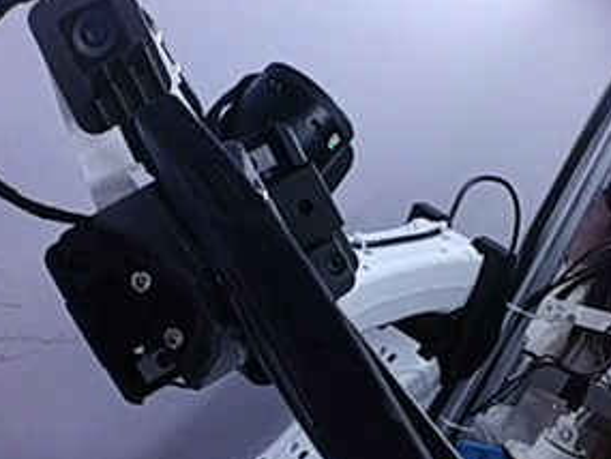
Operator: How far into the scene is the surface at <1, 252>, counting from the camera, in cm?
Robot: approximately 66.5 centimeters
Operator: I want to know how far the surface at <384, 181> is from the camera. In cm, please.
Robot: approximately 73.0 centimeters
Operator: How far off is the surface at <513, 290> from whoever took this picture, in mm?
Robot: approximately 767 millimeters
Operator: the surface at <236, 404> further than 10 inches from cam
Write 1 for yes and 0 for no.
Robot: 1
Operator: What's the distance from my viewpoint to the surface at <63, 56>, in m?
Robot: approximately 0.228 meters
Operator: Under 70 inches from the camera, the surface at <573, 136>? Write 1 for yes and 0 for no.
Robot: 1
